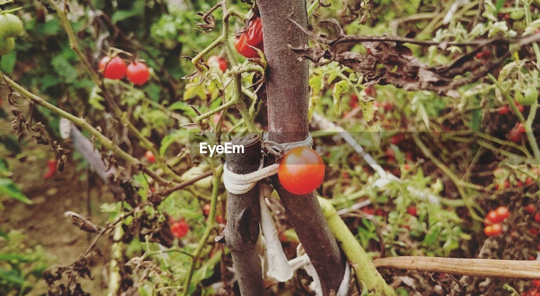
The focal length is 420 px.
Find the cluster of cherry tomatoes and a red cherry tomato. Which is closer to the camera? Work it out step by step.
Cluster of cherry tomatoes: pixel (124, 70), depth: about 41.8 cm
Red cherry tomato: pixel (301, 170), depth: about 23.8 cm
Comparison: 23.8 < 41.8
Answer: red cherry tomato
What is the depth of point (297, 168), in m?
0.239
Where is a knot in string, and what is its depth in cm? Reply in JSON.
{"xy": [262, 172], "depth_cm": 25.6}
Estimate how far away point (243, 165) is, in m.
0.258
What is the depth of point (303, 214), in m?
0.285
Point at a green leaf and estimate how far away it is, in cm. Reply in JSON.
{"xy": [338, 94], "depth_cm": 31.4}
